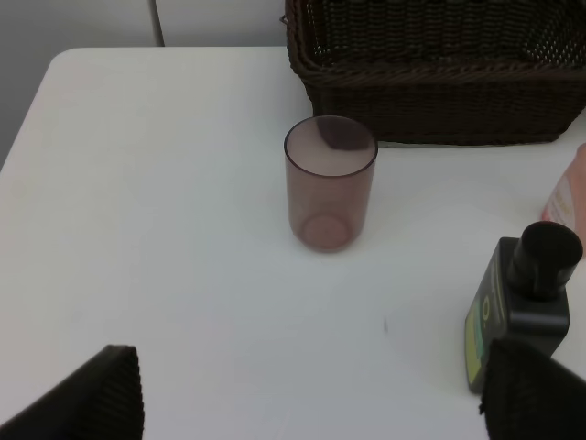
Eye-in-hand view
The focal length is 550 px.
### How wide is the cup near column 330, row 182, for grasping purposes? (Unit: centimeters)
roughly 6.5 centimeters

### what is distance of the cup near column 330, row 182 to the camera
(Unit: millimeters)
roughly 395 millimeters

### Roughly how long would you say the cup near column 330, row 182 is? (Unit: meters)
roughly 0.112 meters

